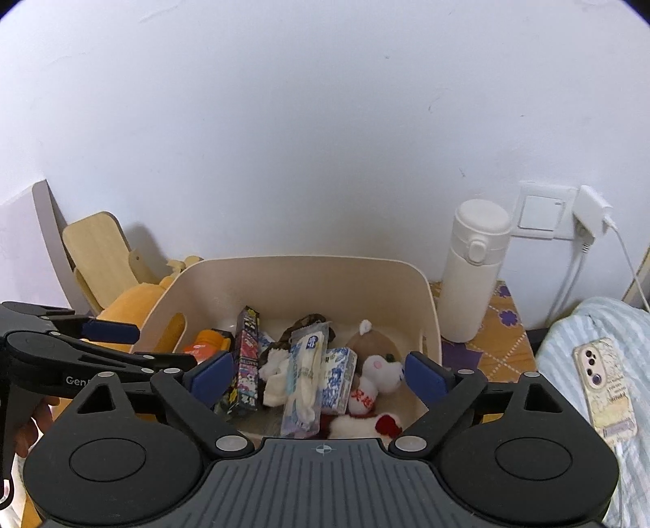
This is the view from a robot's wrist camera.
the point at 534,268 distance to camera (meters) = 0.393
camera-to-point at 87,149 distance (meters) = 0.318
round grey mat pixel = not in the image
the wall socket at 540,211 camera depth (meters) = 0.327
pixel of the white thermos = 473,267
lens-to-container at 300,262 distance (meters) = 0.314
